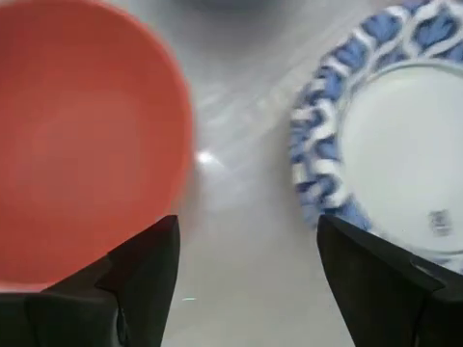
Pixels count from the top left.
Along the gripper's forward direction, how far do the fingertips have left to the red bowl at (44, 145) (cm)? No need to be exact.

12 centimetres

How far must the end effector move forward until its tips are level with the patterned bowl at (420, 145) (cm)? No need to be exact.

13 centimetres

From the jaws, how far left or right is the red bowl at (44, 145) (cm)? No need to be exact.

14 centimetres left

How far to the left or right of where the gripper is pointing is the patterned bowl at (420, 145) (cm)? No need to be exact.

14 centimetres right

